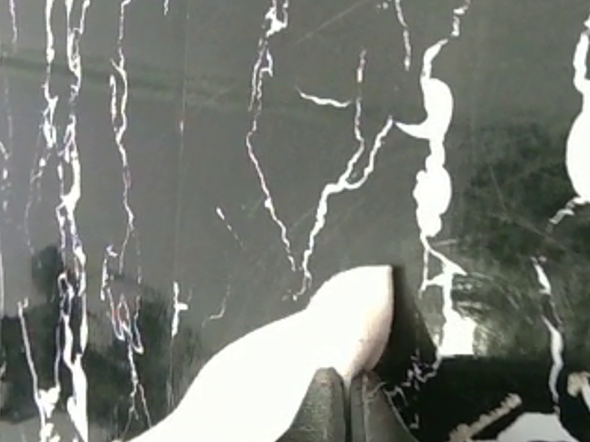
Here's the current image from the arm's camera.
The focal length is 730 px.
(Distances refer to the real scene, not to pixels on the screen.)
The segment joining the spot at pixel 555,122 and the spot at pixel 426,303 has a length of 0.042 m.
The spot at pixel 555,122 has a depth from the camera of 0.116 m.
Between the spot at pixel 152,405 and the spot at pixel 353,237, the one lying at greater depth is the spot at pixel 152,405.
